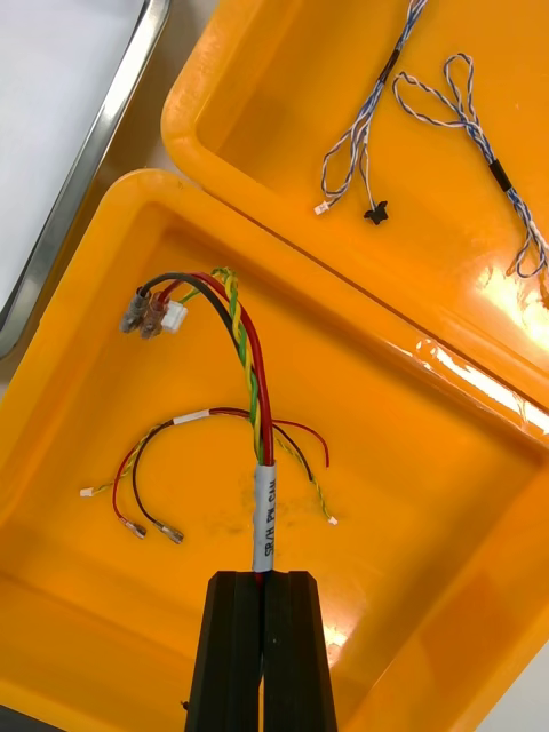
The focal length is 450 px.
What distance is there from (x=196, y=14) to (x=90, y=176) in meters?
0.110

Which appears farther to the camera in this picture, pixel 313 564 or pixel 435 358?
pixel 313 564

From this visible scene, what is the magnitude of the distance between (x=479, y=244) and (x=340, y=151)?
10.5 cm

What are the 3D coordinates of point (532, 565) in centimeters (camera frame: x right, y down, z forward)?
(17.3, 12.9, 28.8)

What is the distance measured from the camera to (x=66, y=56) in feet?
0.815

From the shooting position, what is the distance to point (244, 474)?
30.6 centimetres

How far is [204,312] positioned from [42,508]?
6.84 inches

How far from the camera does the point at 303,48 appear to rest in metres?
0.254

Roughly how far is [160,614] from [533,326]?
328mm

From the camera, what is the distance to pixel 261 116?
26.1 cm

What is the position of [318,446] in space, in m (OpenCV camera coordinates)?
(0.036, 0.055, 0.304)

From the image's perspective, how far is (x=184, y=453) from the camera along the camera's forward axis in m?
0.301

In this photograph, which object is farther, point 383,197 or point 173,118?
point 383,197

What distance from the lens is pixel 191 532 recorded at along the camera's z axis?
0.313m

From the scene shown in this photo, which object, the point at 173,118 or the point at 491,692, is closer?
the point at 173,118

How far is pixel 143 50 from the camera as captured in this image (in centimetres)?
23.2

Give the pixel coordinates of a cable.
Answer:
(254,378)

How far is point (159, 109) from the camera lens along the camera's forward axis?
0.852ft
